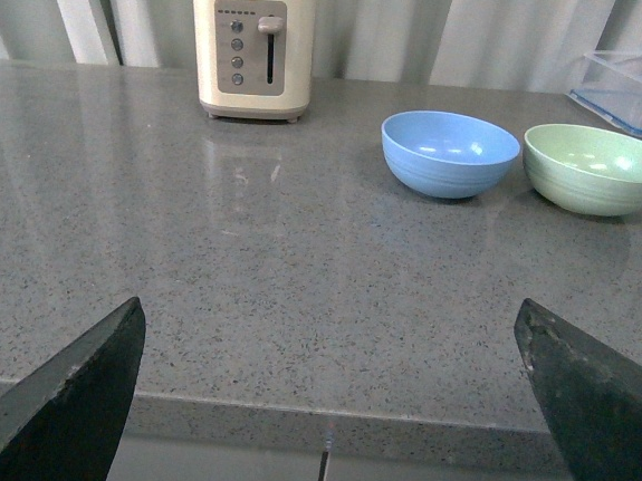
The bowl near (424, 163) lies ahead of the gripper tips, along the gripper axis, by 0.29 metres.
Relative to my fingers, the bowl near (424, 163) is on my right.
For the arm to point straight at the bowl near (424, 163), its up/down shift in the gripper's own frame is 0.08 metres down.
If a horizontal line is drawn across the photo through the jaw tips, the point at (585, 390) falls below it.
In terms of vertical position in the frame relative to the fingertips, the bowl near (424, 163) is further up.
